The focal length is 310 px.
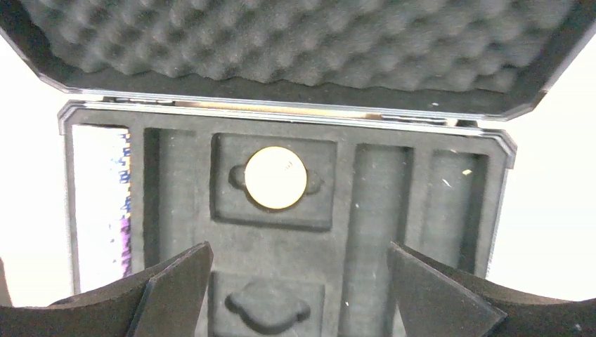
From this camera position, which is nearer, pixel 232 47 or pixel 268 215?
pixel 232 47

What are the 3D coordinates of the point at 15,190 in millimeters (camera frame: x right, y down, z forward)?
(-286, 18, 300)

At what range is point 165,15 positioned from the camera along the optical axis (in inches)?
7.27

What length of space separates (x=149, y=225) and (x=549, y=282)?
34.7cm

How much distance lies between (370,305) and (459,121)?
0.526 ft

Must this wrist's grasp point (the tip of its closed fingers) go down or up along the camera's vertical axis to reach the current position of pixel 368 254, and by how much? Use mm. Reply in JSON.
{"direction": "down", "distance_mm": 30}

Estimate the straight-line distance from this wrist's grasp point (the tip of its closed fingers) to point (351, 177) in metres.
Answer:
0.084

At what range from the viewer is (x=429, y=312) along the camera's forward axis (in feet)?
0.324

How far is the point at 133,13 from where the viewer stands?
186 mm

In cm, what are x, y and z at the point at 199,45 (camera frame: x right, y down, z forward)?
(-6.8, -8.3, 19.9)

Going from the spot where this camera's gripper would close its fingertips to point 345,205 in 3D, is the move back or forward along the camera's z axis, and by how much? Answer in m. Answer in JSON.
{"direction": "forward", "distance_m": 0.073}

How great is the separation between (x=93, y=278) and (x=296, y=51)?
224 mm

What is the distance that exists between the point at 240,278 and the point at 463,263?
177mm

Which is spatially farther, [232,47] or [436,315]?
[232,47]

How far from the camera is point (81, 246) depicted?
227 mm

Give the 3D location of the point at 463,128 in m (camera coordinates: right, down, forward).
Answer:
(0.107, -0.029, 0.204)

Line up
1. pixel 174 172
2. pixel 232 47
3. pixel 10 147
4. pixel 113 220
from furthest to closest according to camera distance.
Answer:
pixel 10 147, pixel 174 172, pixel 113 220, pixel 232 47

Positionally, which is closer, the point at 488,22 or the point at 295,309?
the point at 488,22

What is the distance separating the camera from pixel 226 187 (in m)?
0.237

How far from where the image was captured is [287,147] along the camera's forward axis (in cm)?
22.9

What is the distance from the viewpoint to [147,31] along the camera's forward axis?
0.639 feet

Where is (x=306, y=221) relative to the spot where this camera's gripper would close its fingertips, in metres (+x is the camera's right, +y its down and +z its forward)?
(0.004, 0.002, 0.090)

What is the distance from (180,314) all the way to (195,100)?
0.149 meters

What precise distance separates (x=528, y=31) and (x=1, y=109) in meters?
0.428

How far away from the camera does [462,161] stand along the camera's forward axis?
22.9cm

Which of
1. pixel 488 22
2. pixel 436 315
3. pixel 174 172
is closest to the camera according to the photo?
pixel 436 315

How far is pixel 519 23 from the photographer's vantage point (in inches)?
6.43
